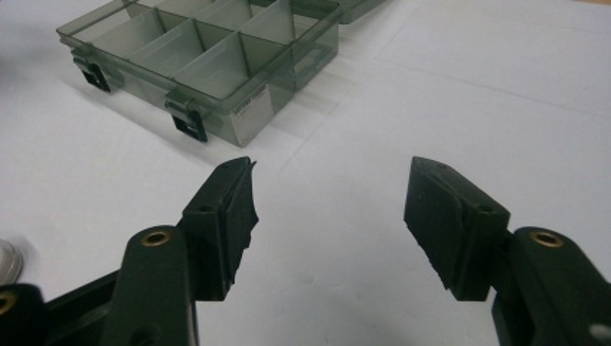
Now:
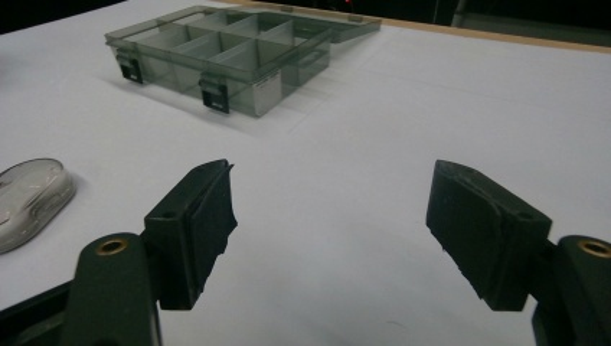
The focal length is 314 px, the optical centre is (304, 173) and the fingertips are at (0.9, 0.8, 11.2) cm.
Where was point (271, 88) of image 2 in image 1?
[257, 109]
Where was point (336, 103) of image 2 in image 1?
[342, 119]
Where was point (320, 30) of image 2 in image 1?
[328, 8]
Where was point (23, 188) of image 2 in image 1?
out of view
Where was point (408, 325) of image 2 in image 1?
out of view
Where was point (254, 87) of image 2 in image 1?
[232, 116]
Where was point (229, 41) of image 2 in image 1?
[209, 31]
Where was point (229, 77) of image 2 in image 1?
[200, 103]
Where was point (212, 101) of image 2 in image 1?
[186, 125]
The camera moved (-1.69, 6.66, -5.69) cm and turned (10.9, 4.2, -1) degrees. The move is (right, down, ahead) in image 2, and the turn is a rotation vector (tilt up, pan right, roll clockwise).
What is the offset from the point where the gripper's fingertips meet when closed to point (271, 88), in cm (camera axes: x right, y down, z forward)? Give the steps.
In image 1: (257, 109)
Lens distortion: small
Without the rotation = (257, 109) rotated by (-10.9, -4.2, 1) degrees = (235, 168)
Parallax in y = 168 - 88 = 80 px
Pixels from centre = 168 - 173 = -5 px
Depth = (focal length * move down - pixels from centre * move ahead) / parallax = (314 * 6.66 - (-5) * (-5.69)) / 80 = (2091.24 - 28.45) / 80 = 2062.79 / 80 = 25.8 cm
Right of the camera = (x - centre x) * depth / focal length = (271 - 304) * 25.8 / 314 = -2.7 cm
Down from the camera = (y - centre y) * depth / focal length = (88 - 173) * 25.8 / 314 = -7.0 cm
From the fingertips = (right, down, depth) - fingertips = (-2.7, -7.0, 25.8) - (0.9, 0.8, 11.2) = (-3.6, -7.8, 14.6) cm
Would closing now pinch that exact spot? no
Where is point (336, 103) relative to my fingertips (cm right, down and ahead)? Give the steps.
In image 1: (342, 119)
Lens distortion: small
Without the rotation = (342, 119) rotated by (-10.9, -4.2, 1) degrees = (319, 180)
Parallax in y = 180 - 103 = 77 px
Pixels from centre = 180 - 173 = 7 px
Depth = (focal length * move down - pixels from centre * move ahead) / parallax = (314 * 6.66 - 7 * (-5.69)) / 77 = (2091.24 - (-39.83)) / 77 = 2131.07 / 77 = 27.7 cm
Right of the camera = (x - centre x) * depth / focal length = (336 - 304) * 27.7 / 314 = 2.8 cm
Down from the camera = (y - centre y) * depth / focal length = (103 - 173) * 27.7 / 314 = -6.2 cm
From the fingertips = (right, down, depth) - fingertips = (2.8, -6.2, 27.7) - (0.9, 0.8, 11.2) = (1.9, -7.0, 16.5) cm
Would closing now pinch that exact spot? no
